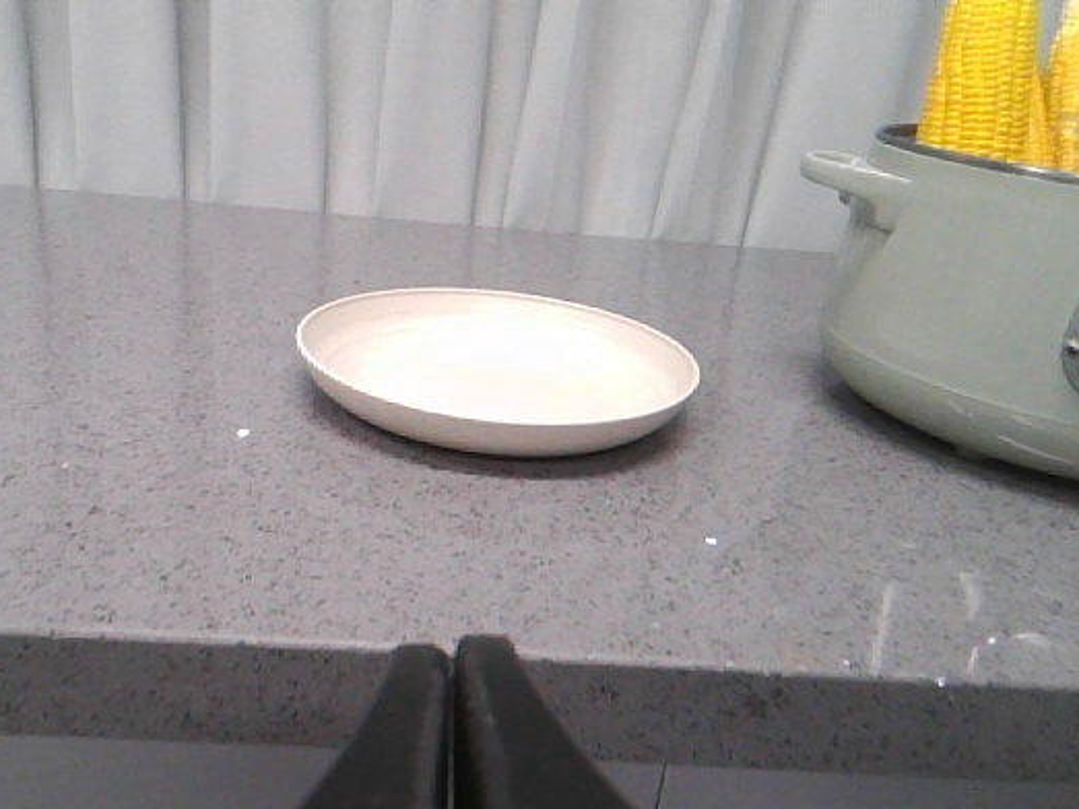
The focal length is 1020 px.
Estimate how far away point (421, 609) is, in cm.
33.6
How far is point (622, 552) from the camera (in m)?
0.383
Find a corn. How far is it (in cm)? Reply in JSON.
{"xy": [981, 98], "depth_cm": 48.8}
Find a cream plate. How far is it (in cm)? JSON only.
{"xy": [467, 370], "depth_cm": 53.0}
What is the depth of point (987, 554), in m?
0.407
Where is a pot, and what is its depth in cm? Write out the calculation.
Position in the image: (976, 310)
Endpoints: (966, 155), (966, 448)
Apparent size = 448 − 155 = 293 px
Actual size ≈ 13.1 cm
Distance = focal length × actual size / apparent size = 1020 × 13.1 / 293 = 45.6 cm
